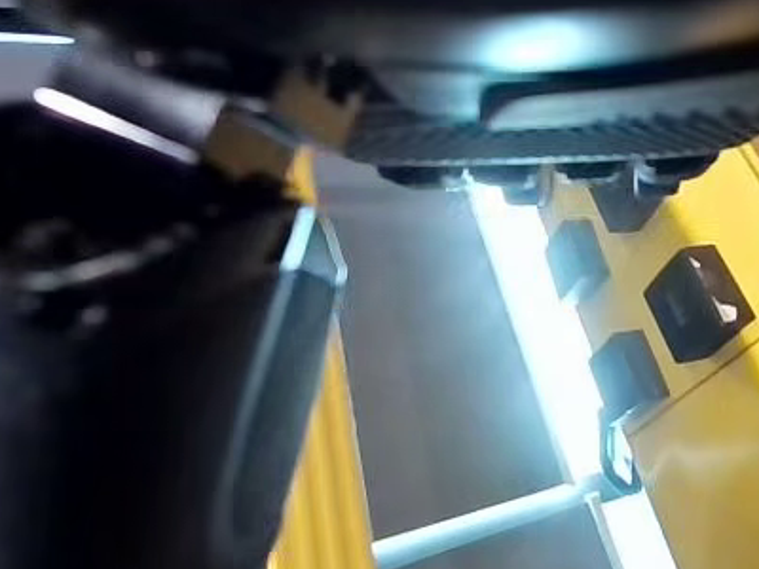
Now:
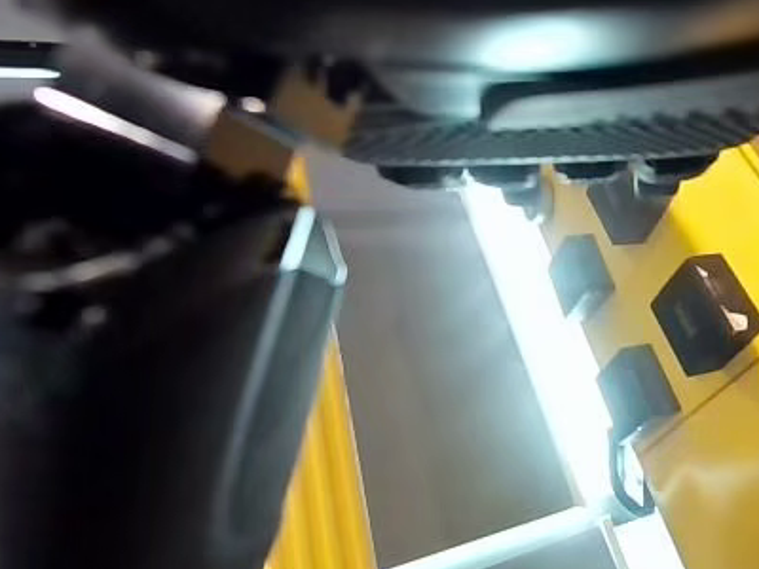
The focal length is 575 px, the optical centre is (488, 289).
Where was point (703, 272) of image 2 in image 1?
[695, 262]
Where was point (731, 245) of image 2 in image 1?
[725, 239]
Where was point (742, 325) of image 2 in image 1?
[732, 316]
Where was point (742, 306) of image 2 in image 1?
[733, 297]
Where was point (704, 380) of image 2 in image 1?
[693, 367]
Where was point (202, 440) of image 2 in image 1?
on the gripper
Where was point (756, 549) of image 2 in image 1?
[736, 530]
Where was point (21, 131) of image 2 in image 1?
on the gripper
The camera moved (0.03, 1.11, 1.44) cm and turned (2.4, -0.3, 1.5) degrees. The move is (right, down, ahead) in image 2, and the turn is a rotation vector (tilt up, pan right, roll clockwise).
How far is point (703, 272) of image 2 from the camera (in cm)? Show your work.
Match in image 1: (695, 262)
Lens distortion: small
Without the rotation = (695, 262) rotated by (-2.4, 0.3, -1.5) degrees = (698, 281)
Disparity in y = 281 - 272 = 9 px, too small to triangulate
Depth ≈ 68.0 cm
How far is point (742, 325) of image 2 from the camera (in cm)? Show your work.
Match in image 1: (732, 316)
Lens distortion: small
Without the rotation = (732, 316) rotated by (-2.4, 0.3, -1.5) degrees = (737, 334)
Disparity in y = 334 - 325 = 9 px, too small to triangulate
Depth ≈ 66.0 cm
